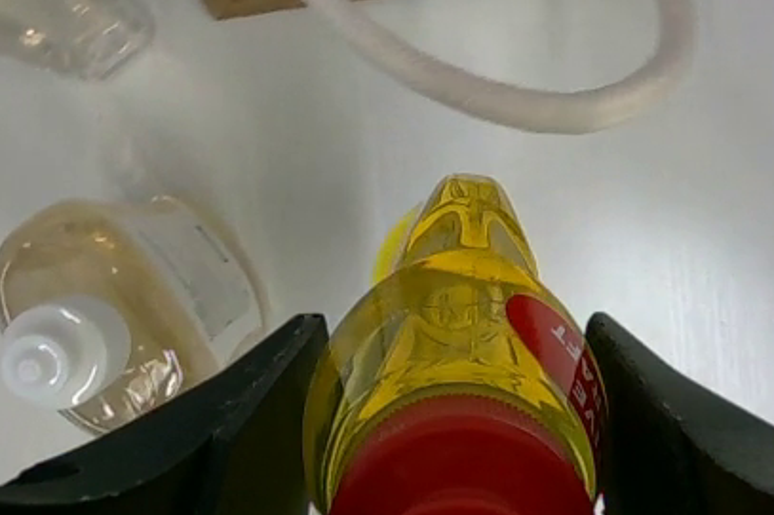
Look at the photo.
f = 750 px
I'm curious how wide the white cap is.
(A) 0.035 m (B) 0.075 m
A
Tell me how far into the scene the bottle at (457, 405) sits, measured from the camera.
(A) 0.219 m (B) 0.138 m (C) 0.348 m (D) 0.087 m
D
Tell me how far it is between the bottle at (457, 405) and the white cap at (67, 344).
(A) 0.092 m (B) 0.155 m (C) 0.055 m (D) 0.033 m
B
